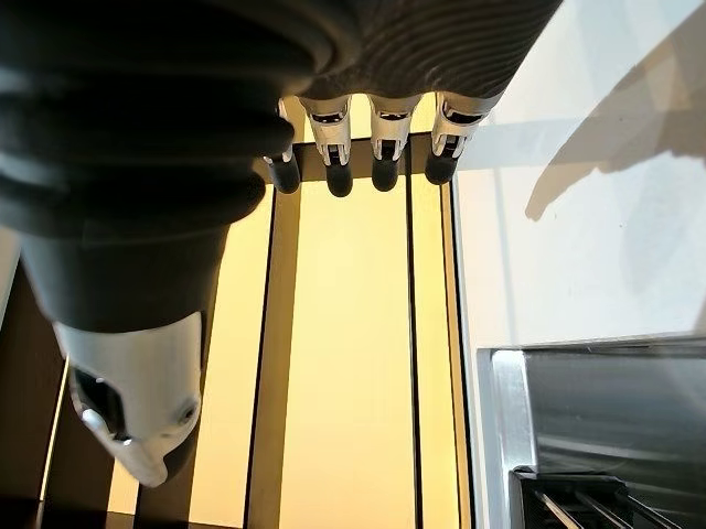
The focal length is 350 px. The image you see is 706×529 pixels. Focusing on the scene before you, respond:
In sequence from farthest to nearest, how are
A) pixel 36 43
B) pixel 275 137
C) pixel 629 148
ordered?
pixel 629 148 → pixel 275 137 → pixel 36 43

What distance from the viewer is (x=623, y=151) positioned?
0.17 meters

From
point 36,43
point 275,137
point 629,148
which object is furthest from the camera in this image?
point 629,148

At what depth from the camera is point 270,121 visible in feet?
0.19

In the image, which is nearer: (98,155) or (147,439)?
(98,155)

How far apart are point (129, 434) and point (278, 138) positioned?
6.1 cm

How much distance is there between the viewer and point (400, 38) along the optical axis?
6.5 centimetres

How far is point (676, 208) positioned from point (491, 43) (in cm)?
12.9

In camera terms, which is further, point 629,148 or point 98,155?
point 629,148

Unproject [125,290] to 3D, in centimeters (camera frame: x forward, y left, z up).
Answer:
(5.2, 3.1, -0.1)

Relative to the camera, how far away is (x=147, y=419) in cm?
6.5

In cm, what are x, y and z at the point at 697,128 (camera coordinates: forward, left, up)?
(13.3, -14.0, 5.9)

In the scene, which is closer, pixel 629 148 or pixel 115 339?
pixel 115 339

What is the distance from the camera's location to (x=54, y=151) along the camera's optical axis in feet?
0.14

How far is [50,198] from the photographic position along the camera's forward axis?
0.145ft

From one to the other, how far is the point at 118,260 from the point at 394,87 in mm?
69

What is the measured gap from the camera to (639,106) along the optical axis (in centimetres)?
16.0

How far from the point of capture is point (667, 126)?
0.480 feet

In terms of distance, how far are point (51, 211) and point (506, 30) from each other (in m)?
0.08

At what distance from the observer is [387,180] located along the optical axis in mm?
157

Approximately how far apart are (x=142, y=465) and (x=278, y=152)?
2.70 inches

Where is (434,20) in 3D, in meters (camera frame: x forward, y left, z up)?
(0.062, -0.017, 0.046)
